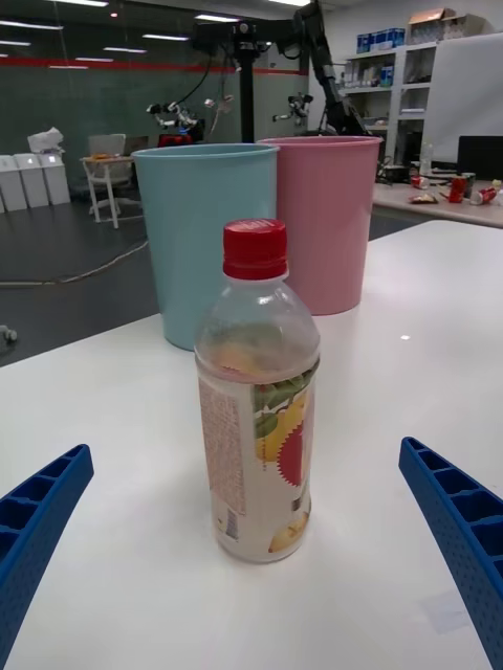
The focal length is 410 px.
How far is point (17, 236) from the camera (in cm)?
453.1
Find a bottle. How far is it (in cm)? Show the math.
Pixel: (257, 419)
Endpoints: (199, 392), (313, 392)
Size in pixels = 313 - 199 = 114 px
Actual size ≈ 6.2 cm
Distance = focal length × actual size / size in pixels = 410 × 6.2 / 114 = 22.3 cm
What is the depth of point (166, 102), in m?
6.92
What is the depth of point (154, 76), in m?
6.70
